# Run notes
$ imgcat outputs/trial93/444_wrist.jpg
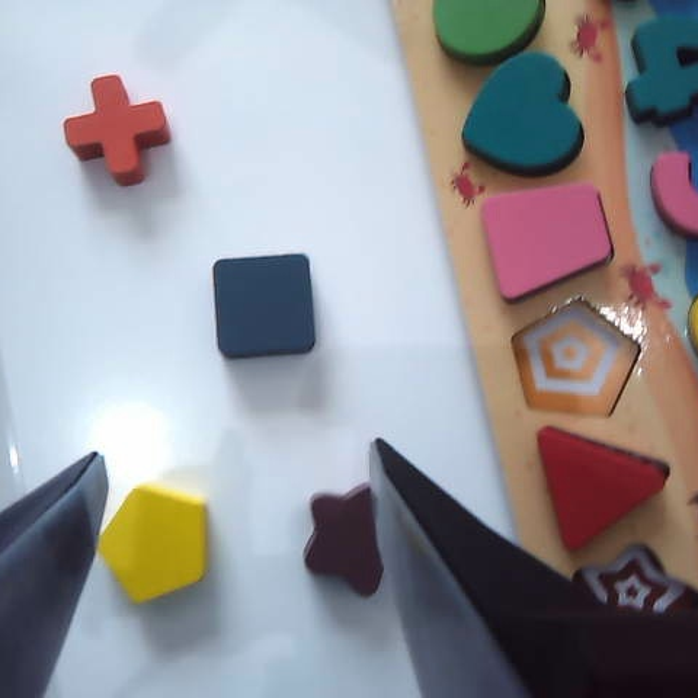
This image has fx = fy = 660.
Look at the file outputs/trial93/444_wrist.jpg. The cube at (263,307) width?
3.5 centimetres
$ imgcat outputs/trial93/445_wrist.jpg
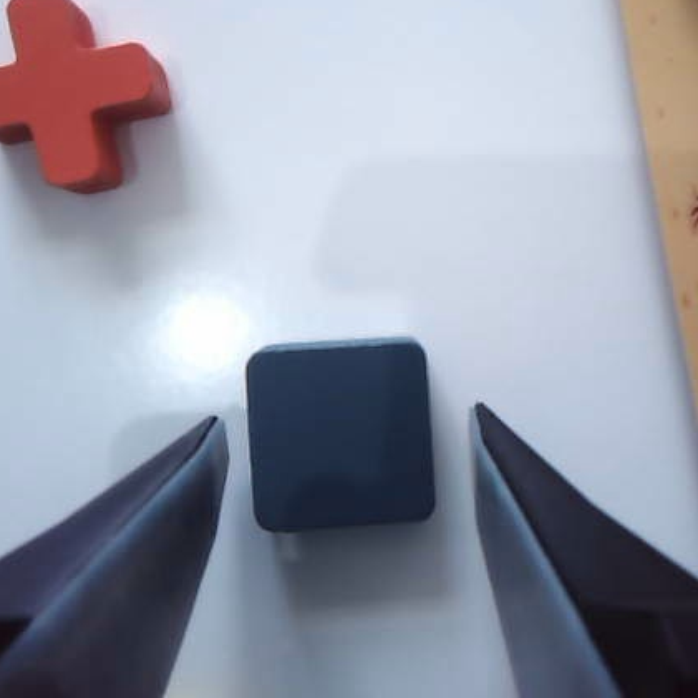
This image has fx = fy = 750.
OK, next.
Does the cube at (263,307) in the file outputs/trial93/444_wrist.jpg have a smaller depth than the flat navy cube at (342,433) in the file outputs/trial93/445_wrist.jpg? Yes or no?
no
